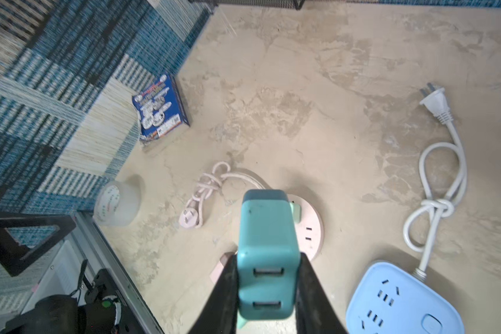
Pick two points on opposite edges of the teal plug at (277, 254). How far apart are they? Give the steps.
Actual size ≈ 2.5 cm
Endpoints: (237, 254), (300, 254)
Size in the image = 300 - 237 = 63 px
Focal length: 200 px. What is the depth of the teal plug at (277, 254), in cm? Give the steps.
Distance = focal length * actual size / size in the image = 200 * 2.5 / 63 = 7.9 cm
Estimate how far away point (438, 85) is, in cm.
30.4
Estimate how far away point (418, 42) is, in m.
0.34
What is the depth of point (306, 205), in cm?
29.9
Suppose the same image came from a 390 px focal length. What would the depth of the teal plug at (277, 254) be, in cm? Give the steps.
Distance = focal length * actual size / size in the image = 390 * 2.5 / 63 = 15.5 cm
